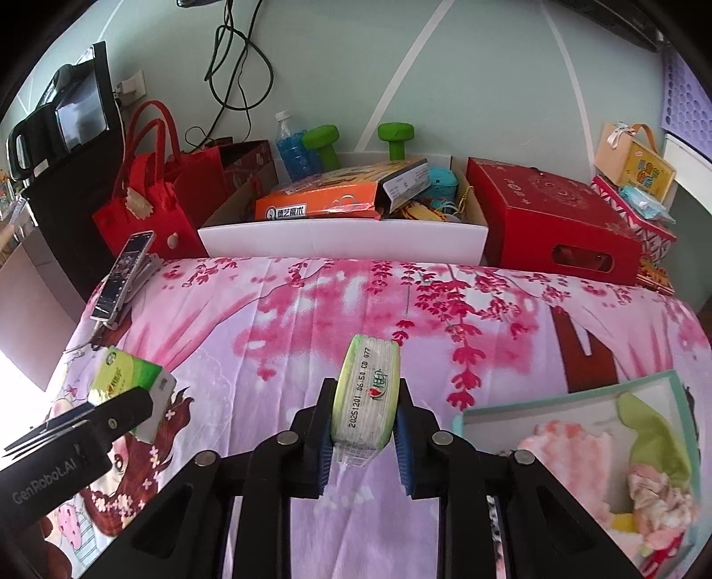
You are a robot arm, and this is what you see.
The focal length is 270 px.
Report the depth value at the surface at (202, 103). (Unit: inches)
About 16.6 inches from the camera.
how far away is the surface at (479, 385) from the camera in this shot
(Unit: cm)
Depth: 21.1 centimeters.
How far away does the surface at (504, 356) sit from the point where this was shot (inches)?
Estimated at 8.9 inches.
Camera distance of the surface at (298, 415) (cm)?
The camera is 9.5 centimeters from the surface at (298, 415).
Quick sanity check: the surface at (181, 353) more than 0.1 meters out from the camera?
yes
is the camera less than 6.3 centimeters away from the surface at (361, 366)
no
